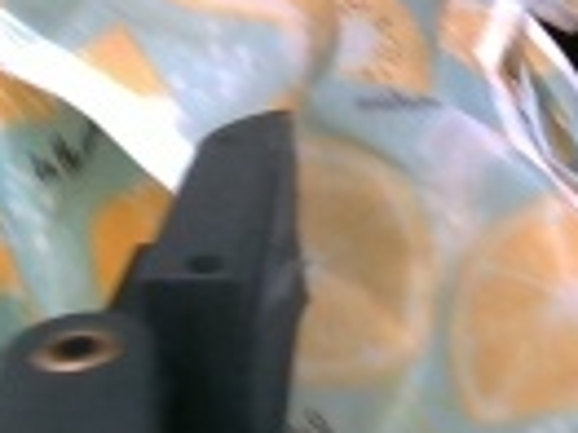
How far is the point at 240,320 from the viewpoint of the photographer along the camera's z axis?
76 mm

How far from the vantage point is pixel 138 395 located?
0.07 meters

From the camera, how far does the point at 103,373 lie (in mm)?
70

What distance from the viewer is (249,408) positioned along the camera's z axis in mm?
78

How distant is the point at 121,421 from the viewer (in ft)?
0.21

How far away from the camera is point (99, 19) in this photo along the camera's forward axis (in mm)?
154

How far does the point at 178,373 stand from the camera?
7.7 cm
